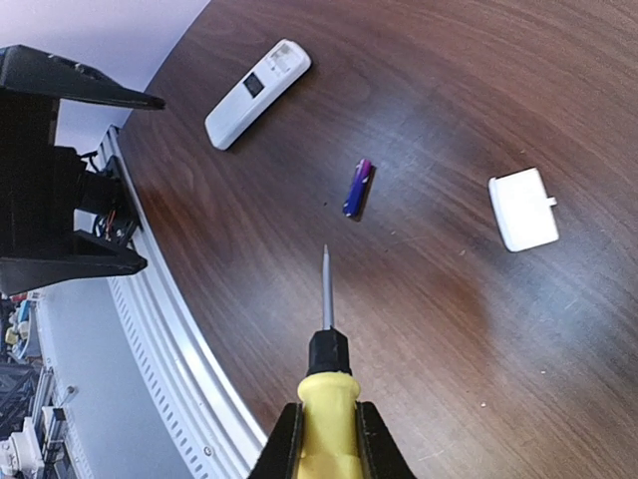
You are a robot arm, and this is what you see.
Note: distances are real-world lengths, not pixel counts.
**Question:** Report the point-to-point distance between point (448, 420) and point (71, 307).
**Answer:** 65.4 cm

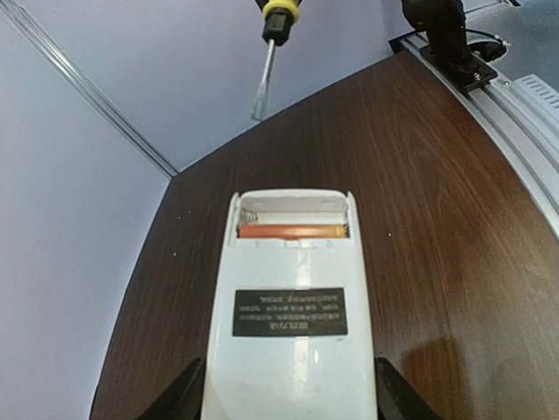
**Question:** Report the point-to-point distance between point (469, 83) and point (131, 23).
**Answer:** 72.7 cm

